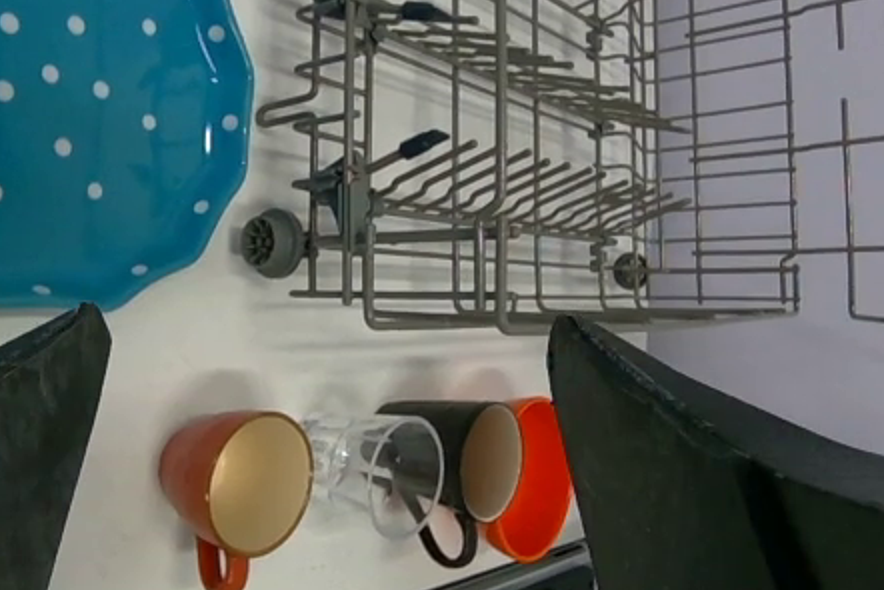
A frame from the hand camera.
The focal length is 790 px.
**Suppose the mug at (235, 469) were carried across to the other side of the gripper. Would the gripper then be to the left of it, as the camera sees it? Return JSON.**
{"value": "yes"}

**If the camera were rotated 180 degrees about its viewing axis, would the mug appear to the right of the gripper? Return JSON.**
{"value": "yes"}

